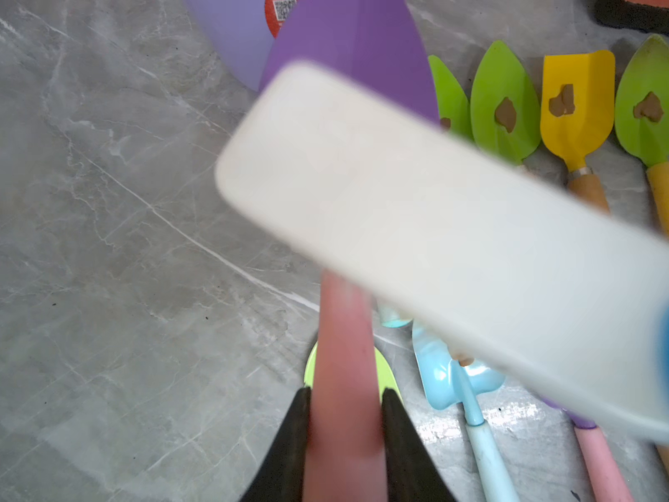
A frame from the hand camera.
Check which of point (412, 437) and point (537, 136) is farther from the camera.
point (537, 136)
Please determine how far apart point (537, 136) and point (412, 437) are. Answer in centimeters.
28.4 cm
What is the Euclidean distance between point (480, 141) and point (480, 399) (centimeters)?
20.9 cm
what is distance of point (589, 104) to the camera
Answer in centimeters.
24.9 cm
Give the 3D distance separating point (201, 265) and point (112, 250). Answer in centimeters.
8.1 cm
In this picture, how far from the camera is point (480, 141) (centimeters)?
24.7 cm
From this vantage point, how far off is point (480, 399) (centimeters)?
23.0 cm
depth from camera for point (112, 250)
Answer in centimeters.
25.6 cm
